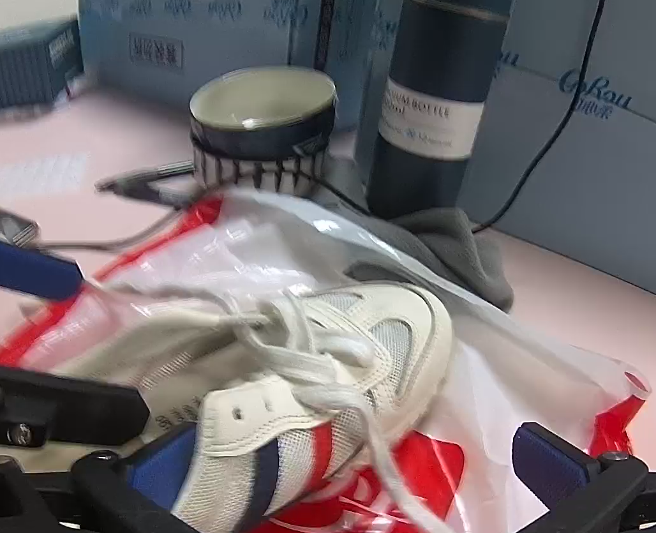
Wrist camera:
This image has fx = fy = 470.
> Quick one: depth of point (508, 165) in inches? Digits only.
13.9
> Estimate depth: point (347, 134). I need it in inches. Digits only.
20.4
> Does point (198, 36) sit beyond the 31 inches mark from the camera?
no
